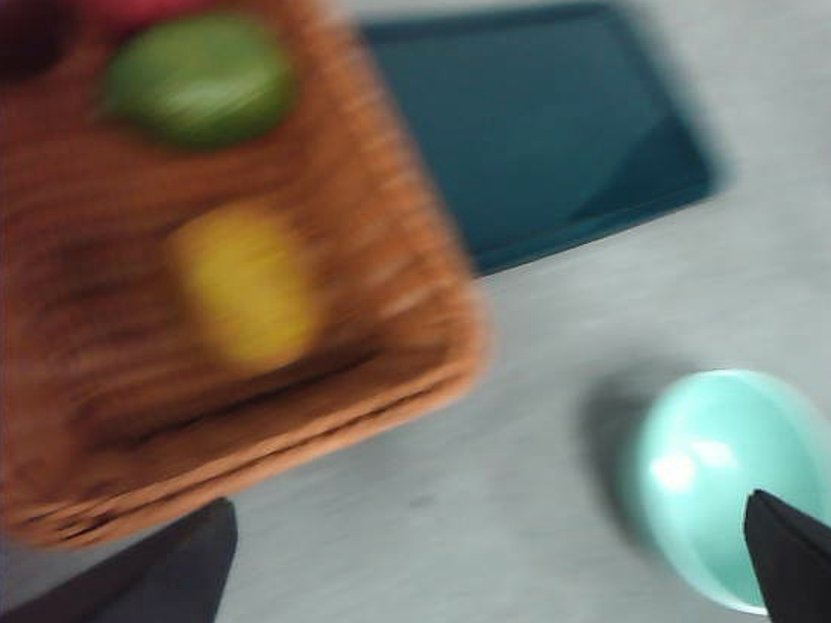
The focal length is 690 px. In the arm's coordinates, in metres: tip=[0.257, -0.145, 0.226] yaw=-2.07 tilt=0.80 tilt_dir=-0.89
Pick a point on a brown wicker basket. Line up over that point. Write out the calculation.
Brown wicker basket: pixel (126, 431)
Going straight down, the gripper lands at: (326, 576)
Error right in the picture: about -0.087 m
Error up in the picture: about 0.054 m
Picture right, in the arm's axes = (cos(yaw), sin(yaw)) = (cos(-2.07), sin(-2.07)) = (-0.479, -0.878)
Picture up, in the arm's axes = (-sin(yaw), cos(yaw)) = (0.878, -0.479)
Move = error right * picture right + error up * picture up = -0.087 * (-0.479, -0.878) + 0.054 * (0.878, -0.479) = (0.089, 0.051) m
Target = tip + move = (0.257, -0.145) + (0.089, 0.051) = (0.346, -0.094) m
Length of the move = sqrt(0.089^2 + 0.051^2) = 0.103 m
Already lined up (within 0.02 m)? 0.103 >= 0.02, so no
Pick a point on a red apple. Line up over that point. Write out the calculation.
Red apple: pixel (120, 14)
Going straight down, the gripper lands at: (326, 576)
Error right in the picture: about -0.113 m
Error up in the picture: about 0.223 m
Picture right, in the arm's axes = (cos(yaw), sin(yaw)) = (cos(-2.07), sin(-2.07)) = (-0.479, -0.878)
Picture up, in the arm's axes = (-sin(yaw), cos(yaw)) = (0.878, -0.479)
Move = error right * picture right + error up * picture up = -0.113 * (-0.479, -0.878) + 0.223 * (0.878, -0.479) = (0.250, -0.008) m
Target = tip + move = (0.257, -0.145) + (0.250, -0.008) = (0.507, -0.153) m
Length of the move = sqrt(0.250^2 + (-0.008)^2) = 0.250 m
Already lined up (within 0.02 m)? 0.250 >= 0.02, so no
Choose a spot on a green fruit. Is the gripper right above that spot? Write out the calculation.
Green fruit: pixel (203, 81)
Going straight down, the gripper lands at: (326, 576)
Error right in the picture: about -0.075 m
Error up in the picture: about 0.195 m
Picture right, in the arm's axes = (cos(yaw), sin(yaw)) = (cos(-2.07), sin(-2.07)) = (-0.479, -0.878)
Picture up, in the arm's axes = (-sin(yaw), cos(yaw)) = (0.878, -0.479)
Move = error right * picture right + error up * picture up = -0.075 * (-0.479, -0.878) + 0.195 * (0.878, -0.479) = (0.207, -0.028) m
Target = tip + move = (0.257, -0.145) + (0.207, -0.028) = (0.464, -0.173) m
Length of the move = sqrt(0.207^2 + (-0.028)^2) = 0.209 m
Lined up (within 0.02 m)? 0.209 >= 0.02, so no
